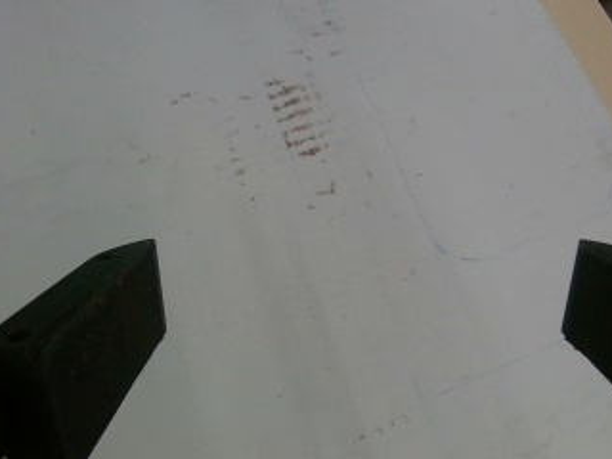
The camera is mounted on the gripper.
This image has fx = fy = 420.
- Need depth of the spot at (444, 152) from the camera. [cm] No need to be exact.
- 32 centimeters
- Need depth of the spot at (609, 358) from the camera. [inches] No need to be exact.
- 3 inches
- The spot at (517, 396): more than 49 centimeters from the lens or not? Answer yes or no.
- no
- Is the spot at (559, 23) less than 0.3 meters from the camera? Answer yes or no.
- no
